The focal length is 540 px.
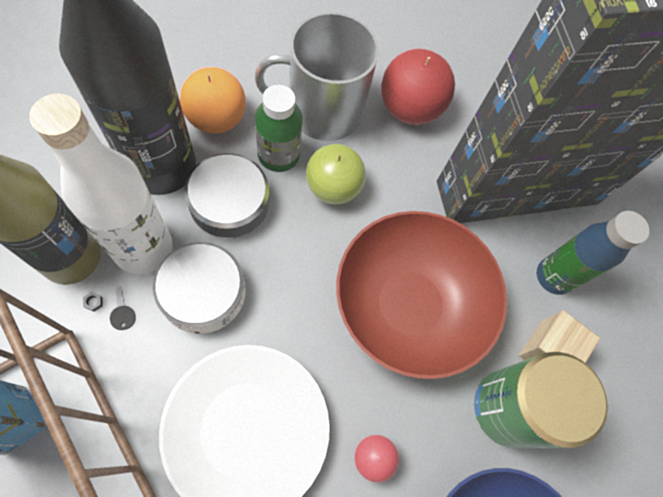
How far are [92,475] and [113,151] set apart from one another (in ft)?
0.75

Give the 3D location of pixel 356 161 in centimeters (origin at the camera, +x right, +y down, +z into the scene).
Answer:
(2.6, -8.8, 54.6)

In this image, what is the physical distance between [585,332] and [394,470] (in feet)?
0.72

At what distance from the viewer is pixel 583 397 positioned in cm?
42.4

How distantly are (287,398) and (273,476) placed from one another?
0.223ft

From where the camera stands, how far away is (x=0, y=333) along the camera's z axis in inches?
19.91

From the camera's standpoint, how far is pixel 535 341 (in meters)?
0.52

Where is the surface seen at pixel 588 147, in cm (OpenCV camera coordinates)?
(22.5, -8.8, 46.9)

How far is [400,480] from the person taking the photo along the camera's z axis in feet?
1.62

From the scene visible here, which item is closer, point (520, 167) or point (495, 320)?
point (520, 167)

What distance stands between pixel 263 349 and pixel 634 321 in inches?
15.44

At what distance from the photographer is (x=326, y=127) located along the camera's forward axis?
0.59 meters

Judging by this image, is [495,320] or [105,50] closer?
[105,50]

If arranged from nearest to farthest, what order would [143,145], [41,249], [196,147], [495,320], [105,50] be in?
[105,50], [41,249], [143,145], [495,320], [196,147]

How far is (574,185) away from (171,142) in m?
0.40

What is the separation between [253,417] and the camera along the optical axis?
1.628 ft

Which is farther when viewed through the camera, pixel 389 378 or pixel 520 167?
pixel 389 378

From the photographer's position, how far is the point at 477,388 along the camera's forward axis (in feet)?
1.71

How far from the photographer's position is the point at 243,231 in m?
0.55

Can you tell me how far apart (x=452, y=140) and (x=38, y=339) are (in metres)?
0.49

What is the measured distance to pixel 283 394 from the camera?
0.50 meters

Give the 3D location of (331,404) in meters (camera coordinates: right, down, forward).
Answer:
(0.000, 0.149, 0.511)

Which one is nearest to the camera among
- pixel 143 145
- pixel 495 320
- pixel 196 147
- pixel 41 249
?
pixel 41 249
